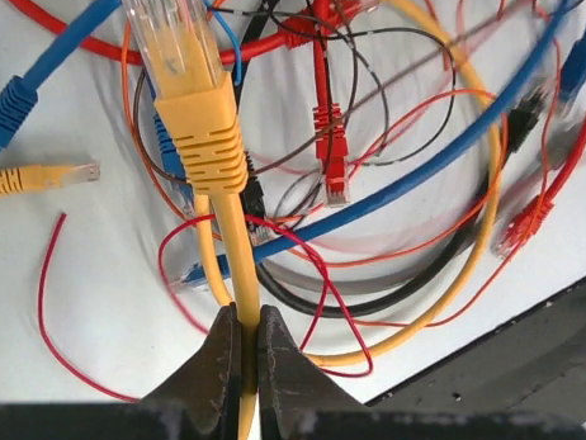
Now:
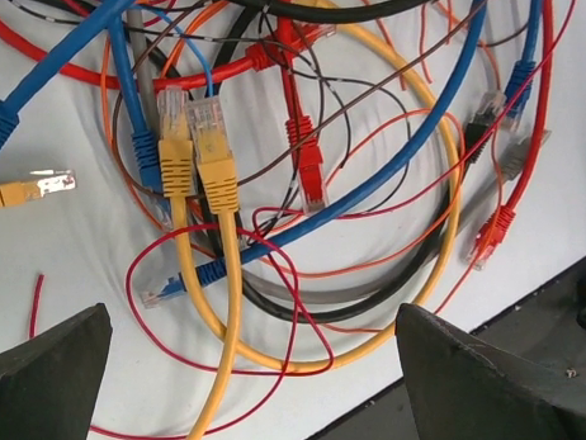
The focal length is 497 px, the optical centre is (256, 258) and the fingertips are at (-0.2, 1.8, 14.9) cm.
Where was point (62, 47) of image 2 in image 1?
[83, 19]
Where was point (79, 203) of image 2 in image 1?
[103, 197]
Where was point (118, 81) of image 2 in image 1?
[140, 56]
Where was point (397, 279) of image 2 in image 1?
[428, 270]
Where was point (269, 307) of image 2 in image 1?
[287, 298]
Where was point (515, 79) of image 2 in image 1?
[572, 61]
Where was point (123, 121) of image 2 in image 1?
[145, 101]
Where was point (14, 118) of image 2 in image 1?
[32, 96]
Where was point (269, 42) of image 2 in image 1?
[304, 17]
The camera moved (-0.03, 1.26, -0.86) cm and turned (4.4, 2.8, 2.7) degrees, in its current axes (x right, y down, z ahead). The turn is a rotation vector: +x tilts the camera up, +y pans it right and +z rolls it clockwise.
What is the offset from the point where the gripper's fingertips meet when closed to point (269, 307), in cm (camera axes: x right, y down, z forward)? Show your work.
In image 1: (287, 298)
Lens distortion: small
With the camera's turn undone = (287, 298) rotated by (-4.4, -2.8, -2.7) degrees = (266, 336)
Shift in y = 336 - 307 = 29 px
Pixels from centre = 336 - 258 = 78 px
Depth = (focal length * move down - pixels from centre * move ahead) / shift = (497 * 1.26 - 78 * (-0.86)) / 29 = (626.22 - (-67.08)) / 29 = 693.3 / 29 = 23.9 cm
Right of the camera = (x - centre x) * depth / focal length = (269 - 256) * 23.9 / 497 = 0.6 cm
Down from the camera = (y - centre y) * depth / focal length = (307 - 258) * 23.9 / 497 = 2.4 cm
From the fingertips = (right, down, depth) - fingertips = (0.6, 2.4, 23.9) - (-0.2, 1.8, 14.9) = (0.8, 0.6, 9.0) cm
Would closing now pinch that exact spot? no
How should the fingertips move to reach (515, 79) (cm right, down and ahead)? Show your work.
In image 1: (572, 61)
Lens distortion: small
With the camera's turn undone = (572, 61) rotated by (-4.4, -2.8, -2.7) degrees = (523, 96)
Shift in y = 96 - 79 = 17 px
Pixels from centre = 96 - 258 = -162 px
Depth = (focal length * move down - pixels from centre * move ahead) / shift = (497 * 1.26 - (-162) * (-0.86)) / 17 = (626.22 - 139.32) / 17 = 486.9 / 17 = 28.6 cm
Right of the camera: about 15.1 cm
Down from the camera: about -10.4 cm
From the fingertips = (right, down, depth) - fingertips = (15.1, -10.4, 28.6) - (-0.2, 1.8, 14.9) = (15.3, -12.2, 13.7) cm
Would closing now pinch that exact spot? no
